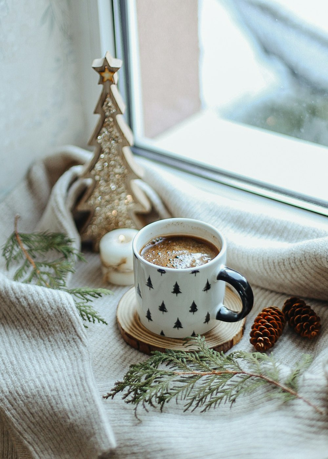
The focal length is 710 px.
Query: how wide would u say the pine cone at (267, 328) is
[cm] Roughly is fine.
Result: 3
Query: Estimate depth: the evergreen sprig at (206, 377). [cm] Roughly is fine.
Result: 61
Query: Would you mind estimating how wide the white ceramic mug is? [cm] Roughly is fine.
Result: 11
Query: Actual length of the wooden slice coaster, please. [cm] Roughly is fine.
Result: 12
